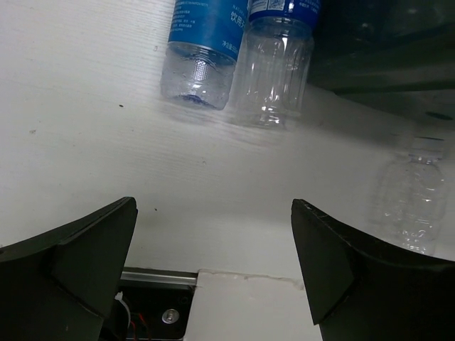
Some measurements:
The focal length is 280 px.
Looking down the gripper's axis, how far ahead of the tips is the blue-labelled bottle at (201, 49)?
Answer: Estimated 135 mm.
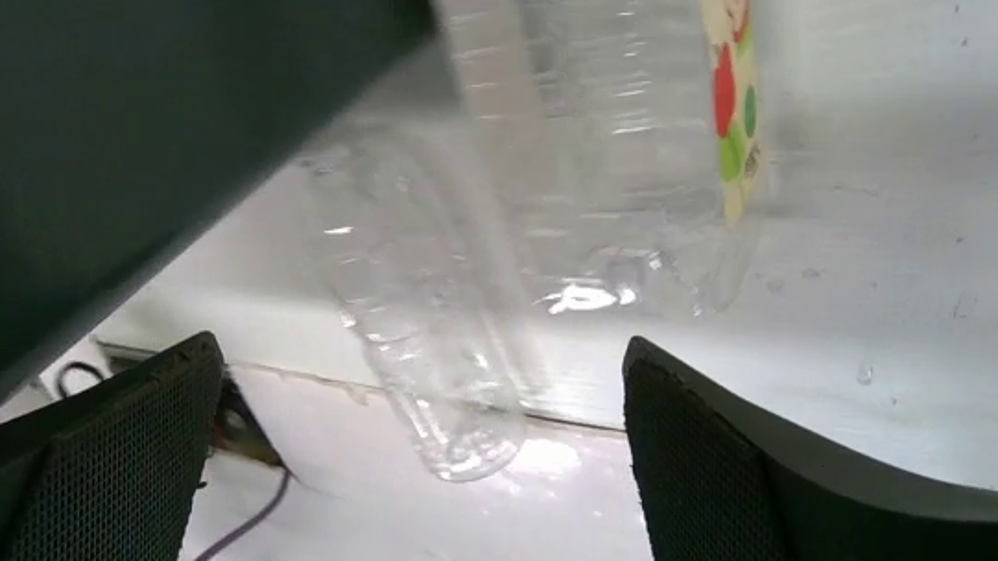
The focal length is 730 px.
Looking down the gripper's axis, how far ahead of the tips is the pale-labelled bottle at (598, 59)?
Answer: Estimated 101 mm.
